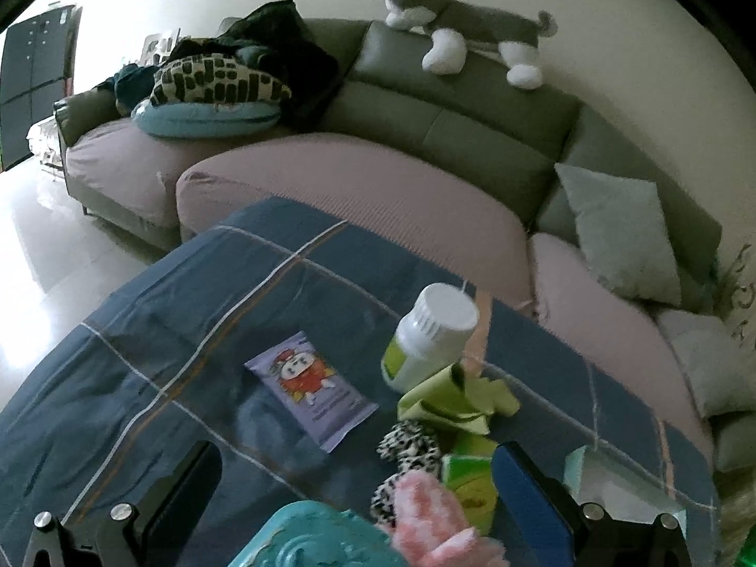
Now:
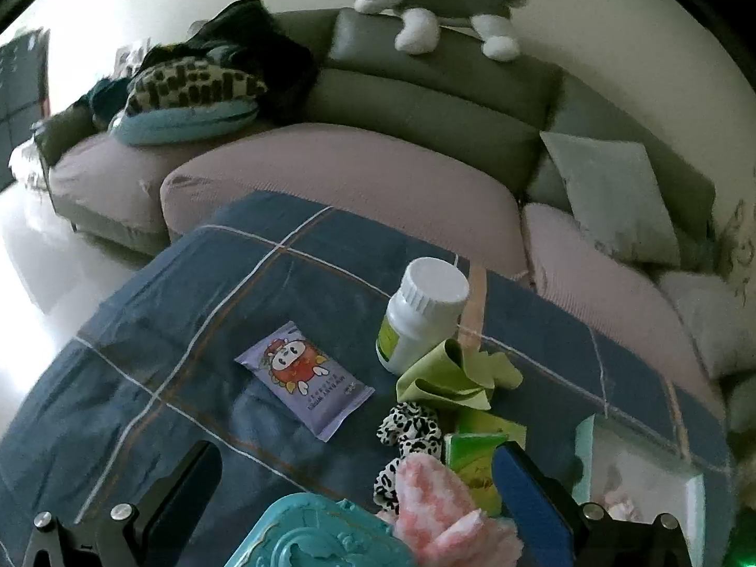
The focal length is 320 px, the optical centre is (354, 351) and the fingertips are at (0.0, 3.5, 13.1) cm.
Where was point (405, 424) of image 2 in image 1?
[406, 442]
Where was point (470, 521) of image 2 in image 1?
[464, 537]
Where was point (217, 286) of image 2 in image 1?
[230, 290]
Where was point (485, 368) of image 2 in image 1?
[485, 394]
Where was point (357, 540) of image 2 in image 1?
[359, 548]
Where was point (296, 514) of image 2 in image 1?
[302, 521]
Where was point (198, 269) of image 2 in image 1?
[213, 270]
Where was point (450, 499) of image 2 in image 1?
[446, 516]
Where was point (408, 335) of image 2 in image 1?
[415, 357]
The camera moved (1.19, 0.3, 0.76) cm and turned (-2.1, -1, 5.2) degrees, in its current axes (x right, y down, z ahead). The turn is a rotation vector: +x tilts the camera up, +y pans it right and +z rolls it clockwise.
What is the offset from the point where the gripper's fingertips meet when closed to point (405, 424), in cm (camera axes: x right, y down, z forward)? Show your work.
Same point in image 1: (406, 442)
Lens distortion: too large to triangulate
Estimated depth: about 21.5 cm
Right of the camera: about 3.5 cm
Down from the camera: about 5.1 cm
Offset = (right, down, depth) - fingertips = (3.5, 5.1, 21.5) - (0.0, 3.5, 13.1) = (3.5, 1.6, 8.4) cm
If I closed now, would that point be between the fingertips? no
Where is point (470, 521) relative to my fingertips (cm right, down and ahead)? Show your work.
Same point in image 1: (464, 537)
Lens distortion: too large to triangulate
Estimated depth: about 14.2 cm
Right of the camera: about 6.0 cm
Down from the camera: about 8.9 cm
Offset = (right, down, depth) - fingertips = (6.0, 8.9, 14.2) - (0.0, 3.5, 13.1) = (6.0, 5.4, 1.1) cm
If I closed now, would that point be between the fingertips? no
